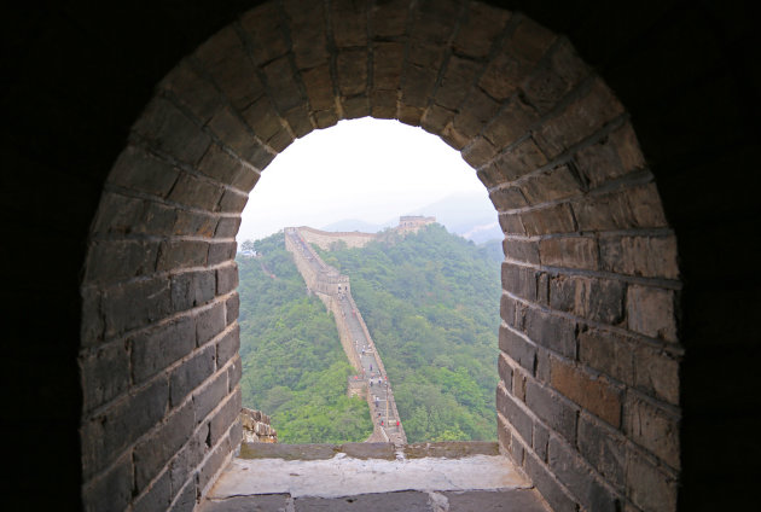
Compute the depth of the weathered brick @ (621, 210) in camera coordinates. (in centimeters) Roughly is fine. Answer in a sentence.

The weathered brick @ (621, 210) sits about 118 centimetres away.

